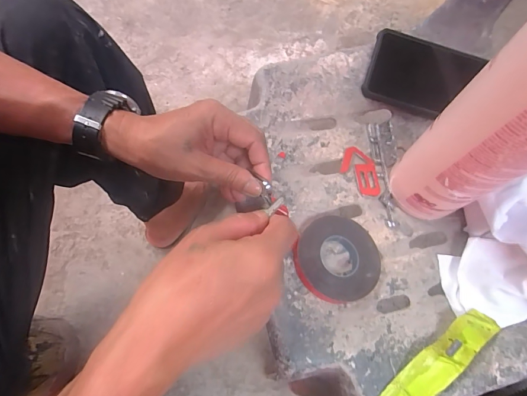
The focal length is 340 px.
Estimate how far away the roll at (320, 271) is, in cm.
32.7
